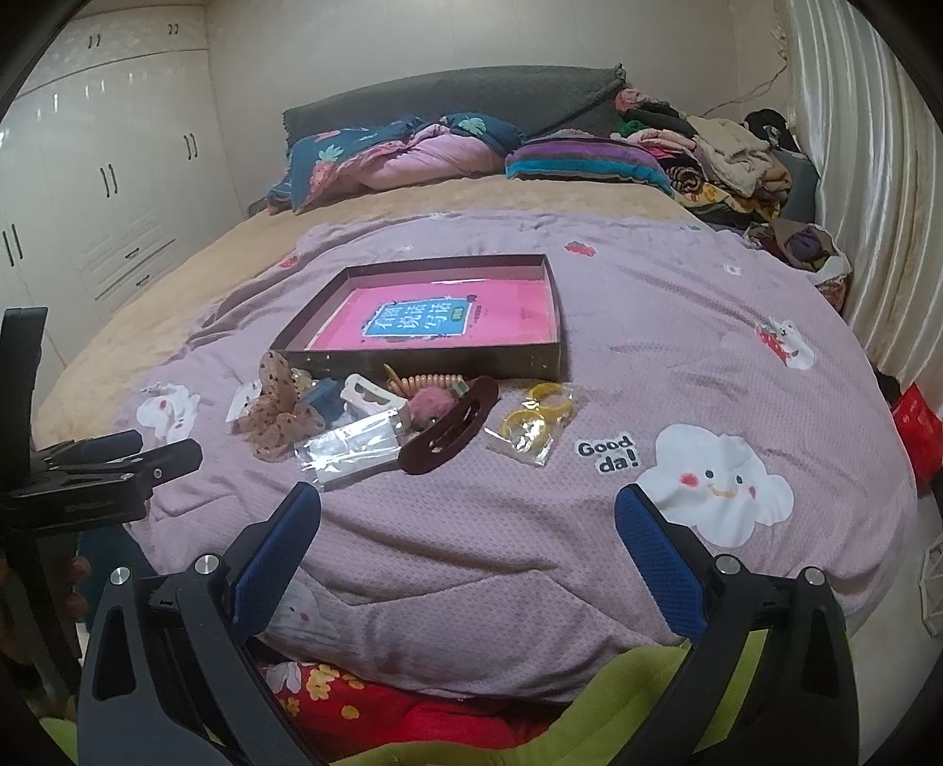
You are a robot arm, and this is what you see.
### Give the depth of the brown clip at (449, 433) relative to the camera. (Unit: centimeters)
28.1 cm

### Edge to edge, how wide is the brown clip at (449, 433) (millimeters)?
31 mm

